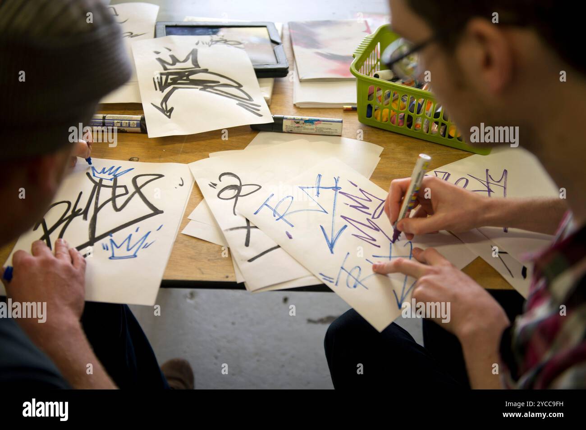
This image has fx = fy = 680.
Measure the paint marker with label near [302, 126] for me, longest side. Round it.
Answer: 14 centimeters
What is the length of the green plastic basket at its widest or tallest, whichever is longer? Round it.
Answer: 26 centimeters
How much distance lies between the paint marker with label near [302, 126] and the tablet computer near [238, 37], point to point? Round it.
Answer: 26 centimeters
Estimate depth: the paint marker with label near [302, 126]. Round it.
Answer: 110 centimeters
